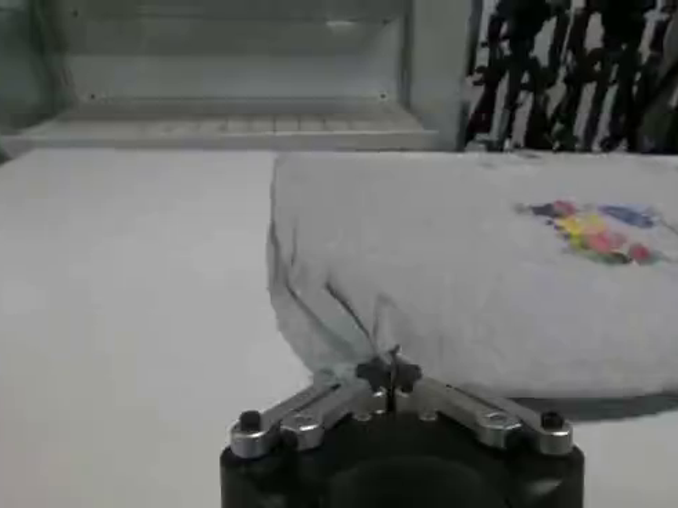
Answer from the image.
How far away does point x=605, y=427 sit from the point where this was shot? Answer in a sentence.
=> In camera coordinates, point x=605, y=427 has a depth of 224 mm.
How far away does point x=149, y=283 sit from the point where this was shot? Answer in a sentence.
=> In camera coordinates, point x=149, y=283 has a depth of 347 mm.
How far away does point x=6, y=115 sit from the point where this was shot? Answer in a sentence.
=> In camera coordinates, point x=6, y=115 has a depth of 975 mm.
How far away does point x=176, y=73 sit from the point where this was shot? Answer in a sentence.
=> In camera coordinates, point x=176, y=73 has a depth of 1247 mm.
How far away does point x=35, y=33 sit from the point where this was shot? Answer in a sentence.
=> In camera coordinates, point x=35, y=33 has a depth of 1137 mm.
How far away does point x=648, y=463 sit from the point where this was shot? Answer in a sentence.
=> In camera coordinates, point x=648, y=463 has a depth of 206 mm.
